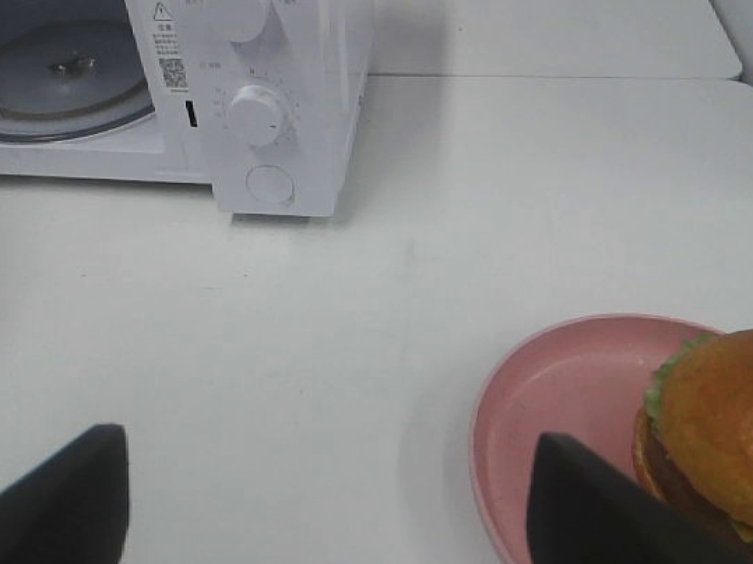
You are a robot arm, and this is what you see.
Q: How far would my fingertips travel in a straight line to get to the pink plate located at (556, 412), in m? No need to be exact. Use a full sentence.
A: The straight-line distance between the gripper tips and the pink plate located at (556, 412) is 0.32 metres.
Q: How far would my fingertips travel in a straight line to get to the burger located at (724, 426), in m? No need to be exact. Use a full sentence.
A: The straight-line distance between the gripper tips and the burger located at (724, 426) is 0.24 metres.
